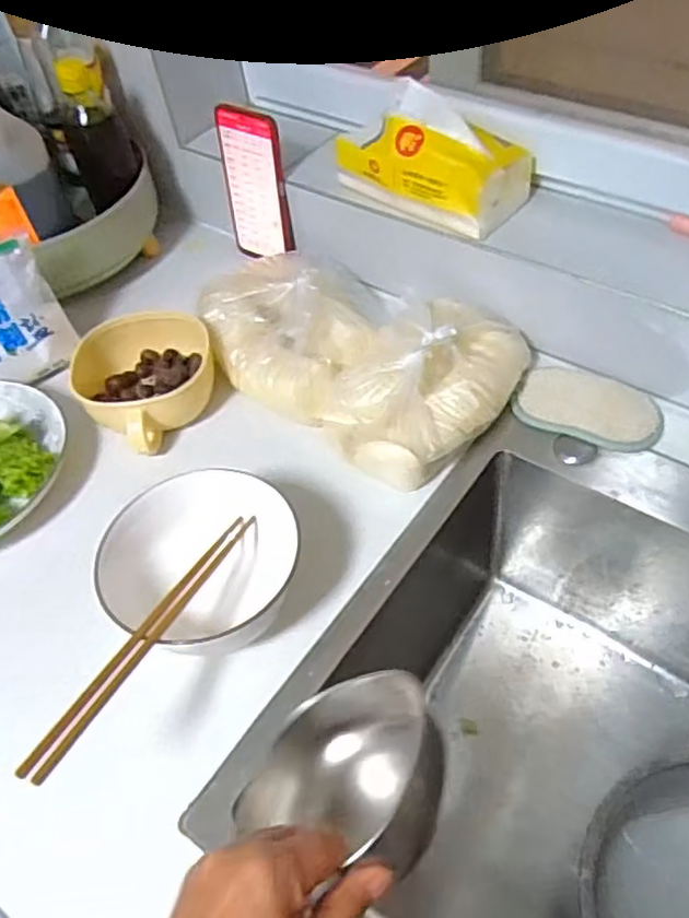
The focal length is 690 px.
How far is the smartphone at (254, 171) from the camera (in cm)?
75.4
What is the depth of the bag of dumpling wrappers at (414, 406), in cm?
62.5
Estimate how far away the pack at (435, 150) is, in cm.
67.1
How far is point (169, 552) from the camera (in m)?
0.501
